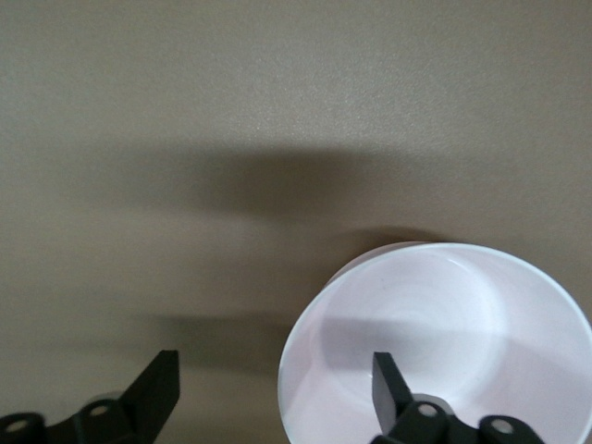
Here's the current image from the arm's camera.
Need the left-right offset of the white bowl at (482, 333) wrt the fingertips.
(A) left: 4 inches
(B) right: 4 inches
(B) right: 4 inches
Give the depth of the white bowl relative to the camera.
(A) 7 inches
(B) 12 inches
(A) 7 inches
